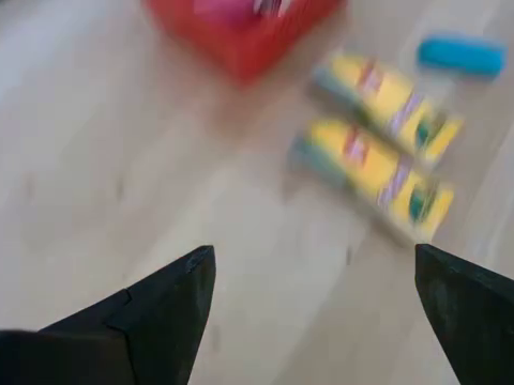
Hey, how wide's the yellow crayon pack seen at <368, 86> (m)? 0.039
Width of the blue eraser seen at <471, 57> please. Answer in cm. 2.2
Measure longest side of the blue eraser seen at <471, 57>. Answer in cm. 6.0
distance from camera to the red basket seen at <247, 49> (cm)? 18.9
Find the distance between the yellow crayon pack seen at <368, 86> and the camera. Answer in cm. 20.9
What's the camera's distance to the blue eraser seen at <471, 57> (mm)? 238
